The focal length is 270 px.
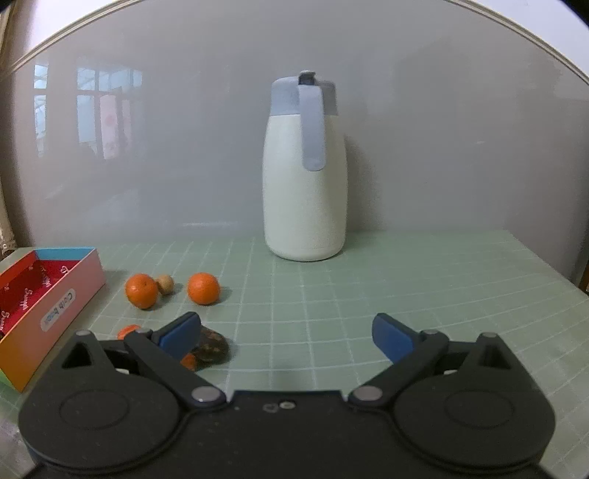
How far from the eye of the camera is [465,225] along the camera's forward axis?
511mm

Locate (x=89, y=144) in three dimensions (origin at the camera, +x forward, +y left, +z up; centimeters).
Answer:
(43.7, 42.2, 22.4)

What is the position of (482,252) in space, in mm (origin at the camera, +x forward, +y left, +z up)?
(406, -348, -4)

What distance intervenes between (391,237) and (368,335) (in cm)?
26.5

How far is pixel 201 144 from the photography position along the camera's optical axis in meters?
0.453

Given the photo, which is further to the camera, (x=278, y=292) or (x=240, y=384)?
(x=278, y=292)

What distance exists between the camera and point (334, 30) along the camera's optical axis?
0.366 meters

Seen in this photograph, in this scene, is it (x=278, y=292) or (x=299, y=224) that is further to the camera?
(x=299, y=224)

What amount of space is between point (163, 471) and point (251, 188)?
0.480 m

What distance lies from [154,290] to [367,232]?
1.223 ft

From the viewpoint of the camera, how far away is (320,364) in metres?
0.225

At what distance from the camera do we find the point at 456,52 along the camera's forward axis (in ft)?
1.196

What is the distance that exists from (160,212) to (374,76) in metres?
0.480

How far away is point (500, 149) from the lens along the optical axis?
0.442 meters

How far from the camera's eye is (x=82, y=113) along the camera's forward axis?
16.05 inches

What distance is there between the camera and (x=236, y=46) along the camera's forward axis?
37.9cm

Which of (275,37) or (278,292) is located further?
(275,37)

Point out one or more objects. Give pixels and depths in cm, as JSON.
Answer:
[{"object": "grey-blue lid", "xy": [285, 98], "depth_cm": 32.1}, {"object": "dark fruit", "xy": [210, 344], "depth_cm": 21.5}, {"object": "small tan fruit", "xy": [165, 283], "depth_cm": 31.7}]
